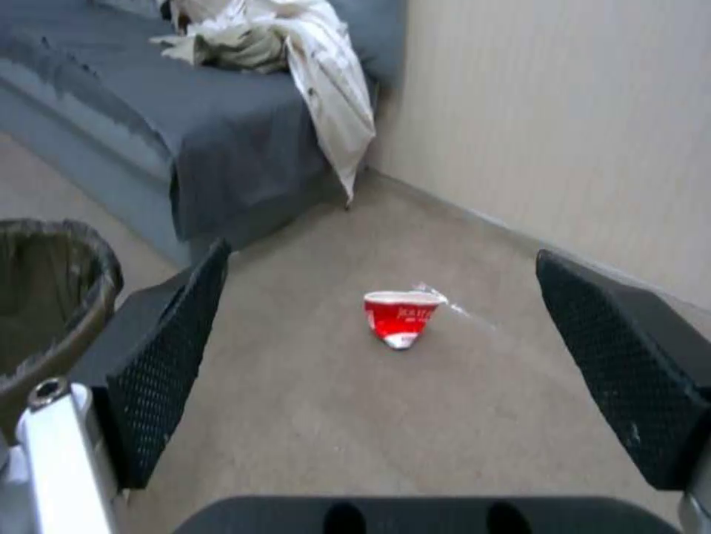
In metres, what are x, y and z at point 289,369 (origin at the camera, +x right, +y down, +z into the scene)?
(-0.126, 0.139, 0.683)

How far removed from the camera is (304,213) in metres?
1.096

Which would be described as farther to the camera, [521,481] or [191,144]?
[191,144]

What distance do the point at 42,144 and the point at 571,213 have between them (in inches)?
63.93

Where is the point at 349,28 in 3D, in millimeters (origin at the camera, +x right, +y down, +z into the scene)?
(-22, -537, 1066)

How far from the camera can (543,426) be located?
0.650m

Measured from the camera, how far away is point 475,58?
1.076 metres

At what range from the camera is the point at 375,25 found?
1073 millimetres

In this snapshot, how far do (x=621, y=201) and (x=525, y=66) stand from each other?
0.384 metres

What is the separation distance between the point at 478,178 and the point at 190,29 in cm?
99.0

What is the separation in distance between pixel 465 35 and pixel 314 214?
602mm

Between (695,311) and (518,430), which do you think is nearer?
(518,430)

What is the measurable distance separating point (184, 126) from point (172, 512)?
0.491 m

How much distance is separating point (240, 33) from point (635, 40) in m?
0.987

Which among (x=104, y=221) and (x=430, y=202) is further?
(x=430, y=202)

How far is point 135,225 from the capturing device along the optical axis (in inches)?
35.94

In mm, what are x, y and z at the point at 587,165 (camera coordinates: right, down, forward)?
(643, -221, 1006)

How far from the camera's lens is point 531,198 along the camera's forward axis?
1110mm

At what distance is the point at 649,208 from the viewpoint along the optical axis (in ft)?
3.143

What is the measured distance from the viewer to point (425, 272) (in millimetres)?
960

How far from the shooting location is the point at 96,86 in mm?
773

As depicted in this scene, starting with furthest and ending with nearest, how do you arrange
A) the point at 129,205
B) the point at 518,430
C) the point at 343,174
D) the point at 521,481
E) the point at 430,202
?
the point at 430,202 → the point at 343,174 → the point at 129,205 → the point at 518,430 → the point at 521,481

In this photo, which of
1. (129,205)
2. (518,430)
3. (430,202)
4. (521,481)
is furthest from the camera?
(430,202)
